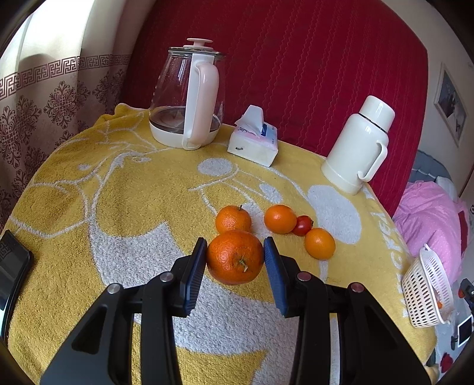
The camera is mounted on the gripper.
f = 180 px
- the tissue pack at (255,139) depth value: 33 centimeters
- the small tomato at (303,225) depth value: 23 centimeters
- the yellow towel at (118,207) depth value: 18 centimeters
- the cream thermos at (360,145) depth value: 33 centimeters
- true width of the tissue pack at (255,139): 9 centimeters
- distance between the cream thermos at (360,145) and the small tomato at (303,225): 26 centimeters
